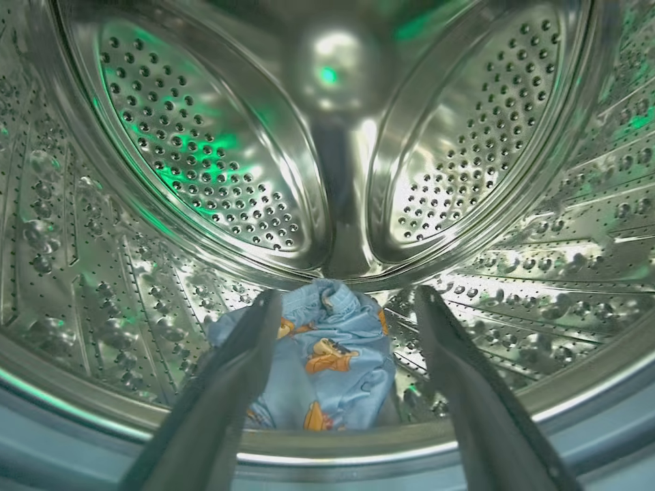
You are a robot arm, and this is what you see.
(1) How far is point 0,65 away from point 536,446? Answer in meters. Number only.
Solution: 0.366
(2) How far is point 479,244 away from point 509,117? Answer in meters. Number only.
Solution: 0.145
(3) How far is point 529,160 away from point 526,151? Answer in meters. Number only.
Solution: 0.011
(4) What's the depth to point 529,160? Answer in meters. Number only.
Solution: 0.354
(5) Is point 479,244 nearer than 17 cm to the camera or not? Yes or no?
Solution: no
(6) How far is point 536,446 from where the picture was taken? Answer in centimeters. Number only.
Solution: 5.6
